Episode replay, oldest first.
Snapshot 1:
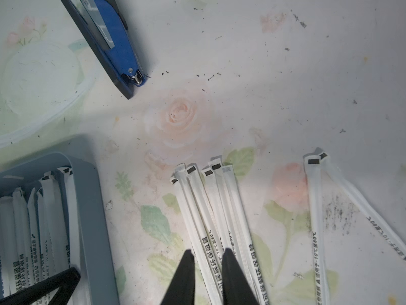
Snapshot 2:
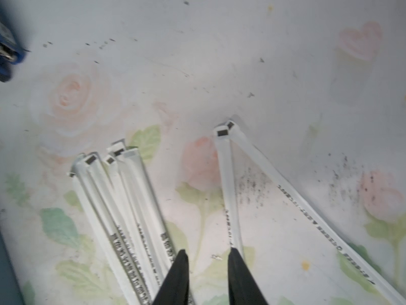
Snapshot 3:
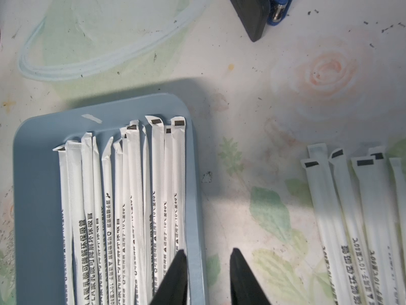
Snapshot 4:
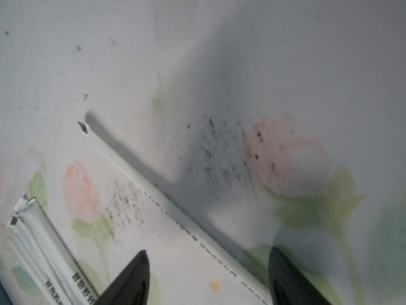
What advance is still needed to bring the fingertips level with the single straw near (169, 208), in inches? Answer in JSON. {"value_in": 1.1}
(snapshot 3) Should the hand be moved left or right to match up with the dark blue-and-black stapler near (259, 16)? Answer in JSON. {"value": "right"}
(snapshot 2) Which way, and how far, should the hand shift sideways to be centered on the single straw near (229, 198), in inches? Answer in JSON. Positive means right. {"right_in": 0.9}
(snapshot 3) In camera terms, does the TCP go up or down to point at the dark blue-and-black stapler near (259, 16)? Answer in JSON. {"value": "up"}
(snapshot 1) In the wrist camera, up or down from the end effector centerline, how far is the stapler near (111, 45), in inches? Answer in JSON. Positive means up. {"up_in": 4.3}
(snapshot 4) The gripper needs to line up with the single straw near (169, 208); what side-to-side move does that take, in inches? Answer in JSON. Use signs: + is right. {"right_in": -0.9}
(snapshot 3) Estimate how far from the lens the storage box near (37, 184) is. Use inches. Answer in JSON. {"value_in": 7.2}
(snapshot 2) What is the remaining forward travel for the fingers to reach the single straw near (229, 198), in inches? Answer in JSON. {"value_in": 2.5}
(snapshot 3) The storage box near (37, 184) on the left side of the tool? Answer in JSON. {"value": true}
